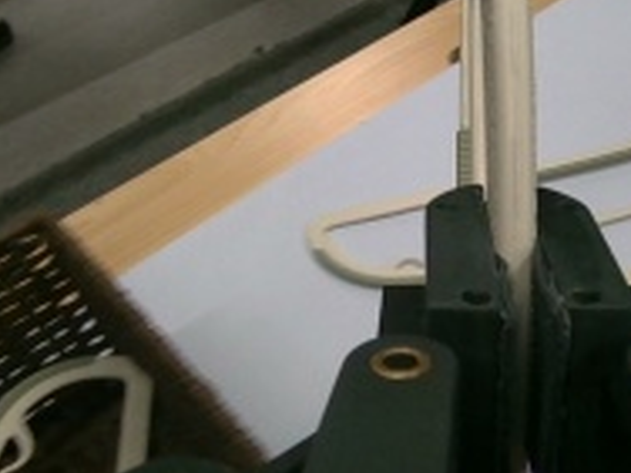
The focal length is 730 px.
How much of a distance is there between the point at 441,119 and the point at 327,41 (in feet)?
4.025

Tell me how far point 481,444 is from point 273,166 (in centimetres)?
48.2

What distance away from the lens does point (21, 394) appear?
1.198 feet

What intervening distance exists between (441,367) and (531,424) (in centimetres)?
2.2

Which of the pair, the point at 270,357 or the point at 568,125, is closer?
the point at 270,357

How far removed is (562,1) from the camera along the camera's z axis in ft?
2.040

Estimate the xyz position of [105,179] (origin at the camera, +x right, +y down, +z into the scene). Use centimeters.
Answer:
(-39.5, -11.2, 147.1)

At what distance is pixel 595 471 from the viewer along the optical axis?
8.0 cm

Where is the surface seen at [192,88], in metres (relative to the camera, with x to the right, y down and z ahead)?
(-0.262, -0.325, 1.641)

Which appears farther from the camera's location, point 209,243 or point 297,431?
point 209,243

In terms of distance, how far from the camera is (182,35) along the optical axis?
1.794 meters

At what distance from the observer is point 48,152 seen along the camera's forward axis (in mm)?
1552

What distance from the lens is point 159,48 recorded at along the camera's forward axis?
176.8cm

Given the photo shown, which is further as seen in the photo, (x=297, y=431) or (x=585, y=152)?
(x=585, y=152)

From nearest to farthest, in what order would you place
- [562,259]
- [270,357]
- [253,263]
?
[562,259]
[270,357]
[253,263]

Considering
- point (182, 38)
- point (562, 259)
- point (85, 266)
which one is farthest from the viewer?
point (182, 38)

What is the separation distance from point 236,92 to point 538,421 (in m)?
1.581

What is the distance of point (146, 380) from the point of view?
1.283ft

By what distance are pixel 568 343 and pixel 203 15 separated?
1883 millimetres

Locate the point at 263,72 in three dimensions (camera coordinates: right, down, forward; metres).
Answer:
(-0.112, -0.370, 1.656)

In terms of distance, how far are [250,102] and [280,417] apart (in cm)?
126.1

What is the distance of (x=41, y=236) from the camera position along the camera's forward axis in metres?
0.346

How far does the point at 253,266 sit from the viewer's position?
0.463 meters
